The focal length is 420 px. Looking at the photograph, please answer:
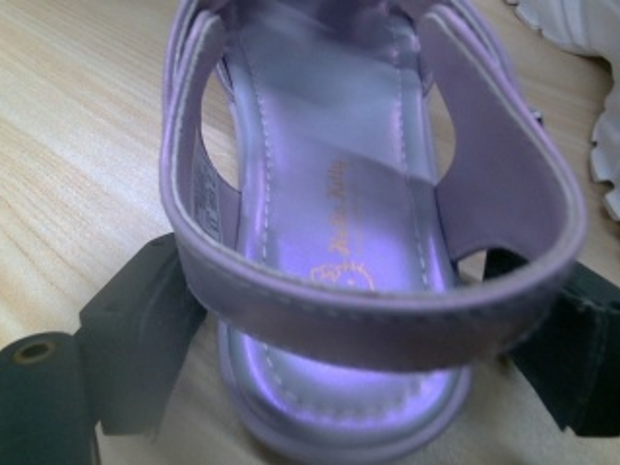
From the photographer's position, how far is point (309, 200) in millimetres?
97

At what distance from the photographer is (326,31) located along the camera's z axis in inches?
4.28

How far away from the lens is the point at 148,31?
6.33 inches

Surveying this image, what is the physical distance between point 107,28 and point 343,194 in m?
0.13

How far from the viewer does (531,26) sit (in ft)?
0.53

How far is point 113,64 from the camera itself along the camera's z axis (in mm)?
152

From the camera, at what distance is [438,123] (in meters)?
0.13

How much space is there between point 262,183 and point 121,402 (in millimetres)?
54

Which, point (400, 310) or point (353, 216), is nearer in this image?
point (400, 310)

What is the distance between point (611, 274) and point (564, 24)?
9.5cm

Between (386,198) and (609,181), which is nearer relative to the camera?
(386,198)

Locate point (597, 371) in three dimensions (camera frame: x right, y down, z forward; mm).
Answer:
(43, 20, 62)

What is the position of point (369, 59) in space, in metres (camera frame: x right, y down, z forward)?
(0.016, -0.046, 0.111)

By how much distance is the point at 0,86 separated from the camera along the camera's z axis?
14.6 cm

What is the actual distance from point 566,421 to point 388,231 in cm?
4.7

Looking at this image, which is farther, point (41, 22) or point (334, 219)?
point (41, 22)

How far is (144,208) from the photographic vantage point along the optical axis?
4.75 inches

